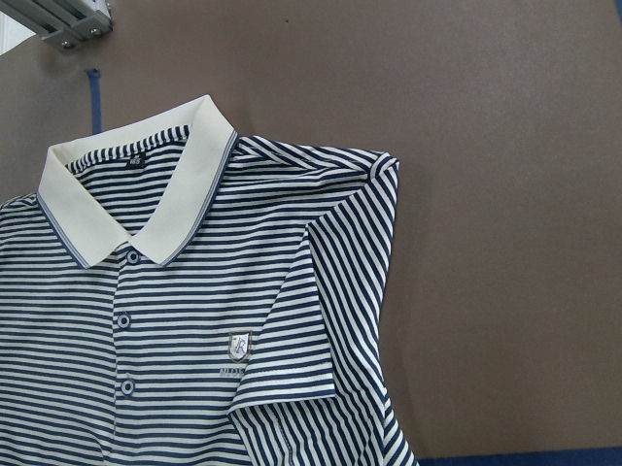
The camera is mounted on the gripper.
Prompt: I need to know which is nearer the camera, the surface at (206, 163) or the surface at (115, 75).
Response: When the surface at (206, 163) and the surface at (115, 75) are compared by distance to the camera, the closer is the surface at (206, 163).

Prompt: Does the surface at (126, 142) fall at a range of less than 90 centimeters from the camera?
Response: yes

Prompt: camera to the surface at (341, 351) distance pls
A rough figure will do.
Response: Looking through the camera, the surface at (341, 351) is about 28 centimeters away.

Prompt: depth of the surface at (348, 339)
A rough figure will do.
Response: The camera sees the surface at (348, 339) at a depth of 28 centimeters.

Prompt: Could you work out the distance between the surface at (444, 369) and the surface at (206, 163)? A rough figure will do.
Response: The distance separating the surface at (444, 369) and the surface at (206, 163) is roughly 22 centimeters.

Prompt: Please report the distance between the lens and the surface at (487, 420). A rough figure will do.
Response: The z-distance from the camera to the surface at (487, 420) is 26 centimeters.

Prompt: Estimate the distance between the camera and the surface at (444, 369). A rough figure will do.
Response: The surface at (444, 369) lies at roughly 27 centimeters from the camera.

